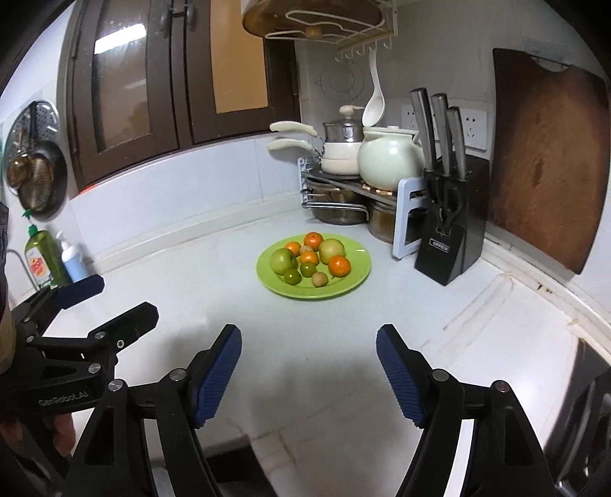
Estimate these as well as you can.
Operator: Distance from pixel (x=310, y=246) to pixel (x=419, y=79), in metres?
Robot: They're about 0.51 metres apart.
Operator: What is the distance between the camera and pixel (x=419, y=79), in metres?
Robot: About 0.40 metres from the camera.
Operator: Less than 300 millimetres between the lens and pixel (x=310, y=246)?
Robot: no
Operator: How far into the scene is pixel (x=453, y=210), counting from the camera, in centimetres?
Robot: Its depth is about 31 centimetres.
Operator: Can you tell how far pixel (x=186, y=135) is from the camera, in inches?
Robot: 22 inches or so.
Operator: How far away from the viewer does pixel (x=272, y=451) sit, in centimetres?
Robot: Somewhere near 19 centimetres.
